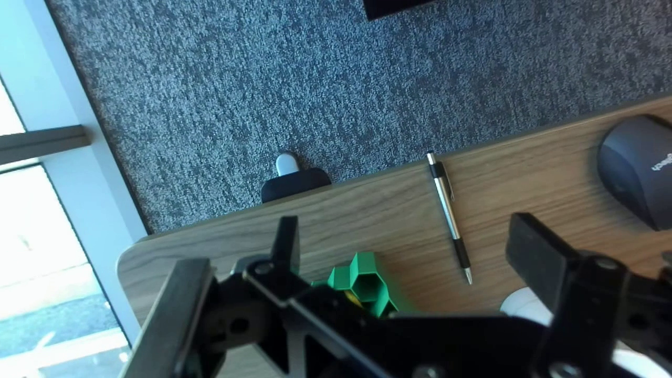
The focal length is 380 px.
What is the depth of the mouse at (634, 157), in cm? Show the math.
Physical span ≈ 7.8 cm
Edge pixels: (634, 116), (634, 214)
Span in pixels = 214 − 116 = 98 px
Depth = focal length × physical span / span in pixels = 380 × 7.8 / 98 = 30.2 cm
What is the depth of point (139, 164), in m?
1.080
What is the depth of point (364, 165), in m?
1.064
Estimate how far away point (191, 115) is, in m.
1.045
